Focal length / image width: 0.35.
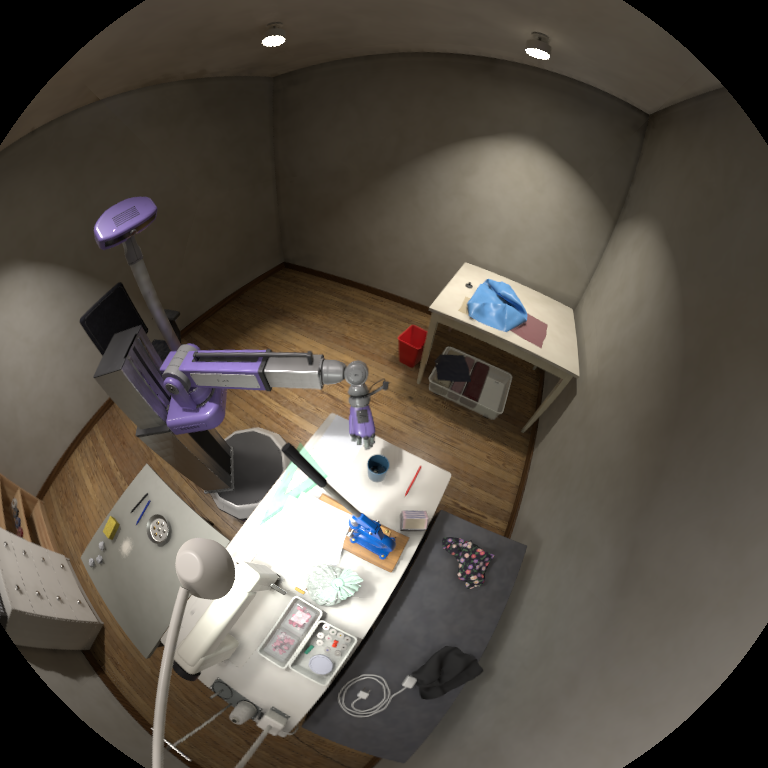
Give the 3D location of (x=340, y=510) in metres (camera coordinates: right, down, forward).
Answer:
(-0.143, 0.414, 0.820)

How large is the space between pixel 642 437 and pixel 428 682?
1.122 m

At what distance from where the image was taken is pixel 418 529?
778 millimetres

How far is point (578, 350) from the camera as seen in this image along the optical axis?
1.631 m

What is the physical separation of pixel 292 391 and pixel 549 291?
7.757 feet

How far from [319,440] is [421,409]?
118.3 centimetres

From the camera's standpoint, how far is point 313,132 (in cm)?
185.9

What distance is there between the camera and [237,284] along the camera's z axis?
2.827m

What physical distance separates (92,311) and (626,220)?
12.168ft

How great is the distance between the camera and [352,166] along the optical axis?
2030 mm

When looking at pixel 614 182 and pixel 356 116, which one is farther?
pixel 356 116

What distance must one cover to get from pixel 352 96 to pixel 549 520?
347.6 centimetres

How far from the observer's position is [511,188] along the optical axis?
1590mm

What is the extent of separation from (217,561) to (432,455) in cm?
169.3

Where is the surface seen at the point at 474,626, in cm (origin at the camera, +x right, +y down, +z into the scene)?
(33.4, 89.6, 68.4)

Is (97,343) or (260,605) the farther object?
(97,343)

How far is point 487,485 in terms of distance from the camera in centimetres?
169.4

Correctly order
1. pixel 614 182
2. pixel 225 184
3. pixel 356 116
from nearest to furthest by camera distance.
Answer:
pixel 614 182 → pixel 356 116 → pixel 225 184

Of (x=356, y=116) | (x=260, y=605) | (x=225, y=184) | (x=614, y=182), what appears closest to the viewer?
(x=260, y=605)

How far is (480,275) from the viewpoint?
202.4 cm

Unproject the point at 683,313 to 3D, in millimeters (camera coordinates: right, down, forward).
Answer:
(1112, -262, 540)

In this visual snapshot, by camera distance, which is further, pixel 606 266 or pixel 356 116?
pixel 356 116

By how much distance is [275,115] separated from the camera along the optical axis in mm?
1784
